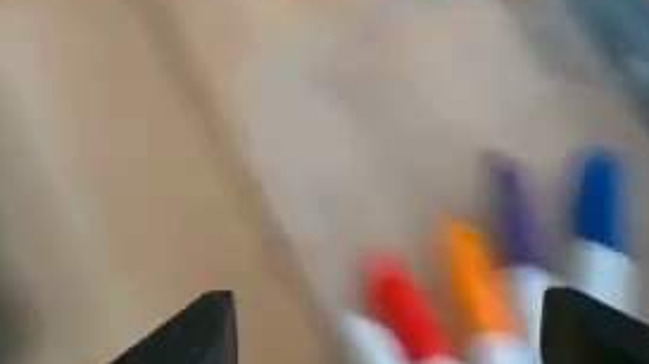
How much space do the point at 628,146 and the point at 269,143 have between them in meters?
0.122

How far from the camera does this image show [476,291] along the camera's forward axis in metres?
0.234

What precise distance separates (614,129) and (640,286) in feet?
0.182

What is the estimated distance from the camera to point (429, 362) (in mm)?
227

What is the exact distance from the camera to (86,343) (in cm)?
23.6

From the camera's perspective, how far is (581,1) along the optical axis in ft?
0.904

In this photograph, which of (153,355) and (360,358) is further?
(360,358)

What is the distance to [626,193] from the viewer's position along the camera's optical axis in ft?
0.840

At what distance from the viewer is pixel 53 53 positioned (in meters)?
0.277

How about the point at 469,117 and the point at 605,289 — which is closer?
the point at 605,289

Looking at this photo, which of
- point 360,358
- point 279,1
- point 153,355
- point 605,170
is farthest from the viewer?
point 279,1

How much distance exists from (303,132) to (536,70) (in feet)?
0.281

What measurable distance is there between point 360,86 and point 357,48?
1.5 centimetres

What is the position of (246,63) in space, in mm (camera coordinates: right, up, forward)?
(-28, 42, 276)

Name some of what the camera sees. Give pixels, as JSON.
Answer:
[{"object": "clear shallow tray", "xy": [647, 60]}]

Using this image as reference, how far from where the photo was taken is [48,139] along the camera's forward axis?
263 millimetres

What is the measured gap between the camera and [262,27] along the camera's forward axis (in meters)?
0.282

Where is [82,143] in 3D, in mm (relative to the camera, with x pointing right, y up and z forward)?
(-82, 13, 263)
